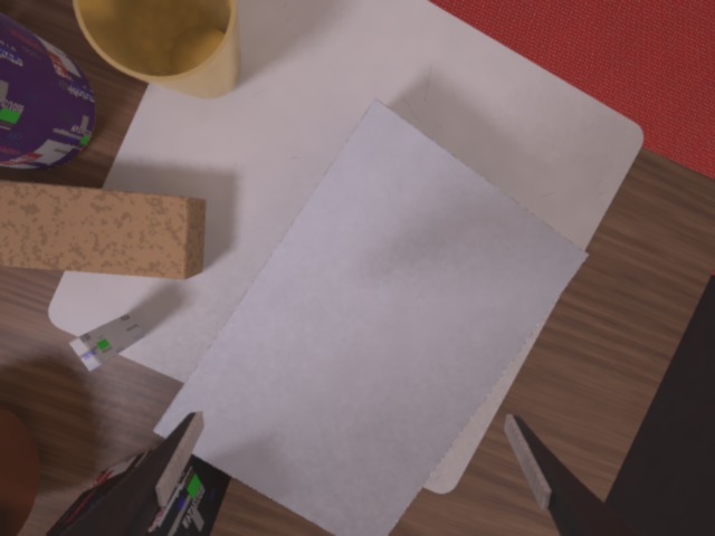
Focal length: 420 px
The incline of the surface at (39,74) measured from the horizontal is 90 deg.
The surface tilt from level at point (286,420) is 0 deg.
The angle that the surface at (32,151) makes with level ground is 90 deg.
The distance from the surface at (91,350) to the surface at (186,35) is 18.4 cm.
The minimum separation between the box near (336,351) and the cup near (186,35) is 6.6 cm.
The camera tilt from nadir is 8 deg.
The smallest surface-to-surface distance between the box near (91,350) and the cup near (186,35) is 12.9 cm.
